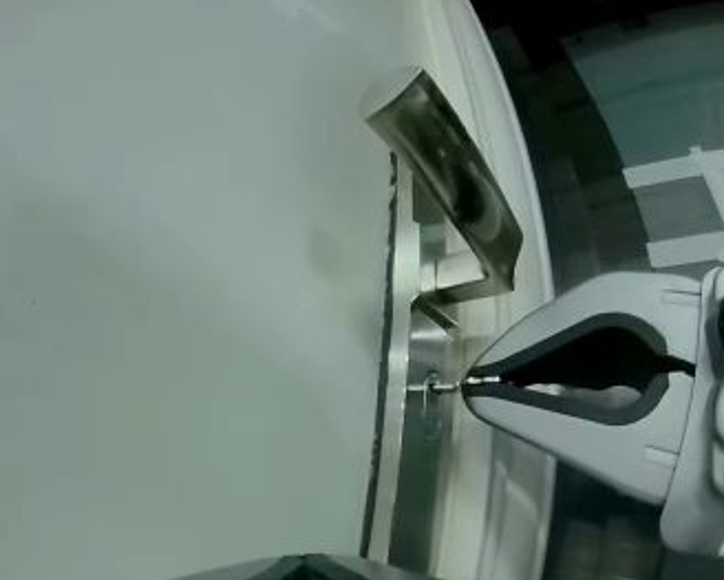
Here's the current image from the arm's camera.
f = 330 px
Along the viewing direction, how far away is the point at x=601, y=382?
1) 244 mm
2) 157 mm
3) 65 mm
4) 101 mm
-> 2
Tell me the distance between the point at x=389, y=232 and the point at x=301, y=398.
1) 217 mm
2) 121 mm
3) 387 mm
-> 2
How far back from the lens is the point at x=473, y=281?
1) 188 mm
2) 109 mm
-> 1
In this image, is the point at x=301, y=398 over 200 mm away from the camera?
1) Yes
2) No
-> 2
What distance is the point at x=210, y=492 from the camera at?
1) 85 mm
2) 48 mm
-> 1
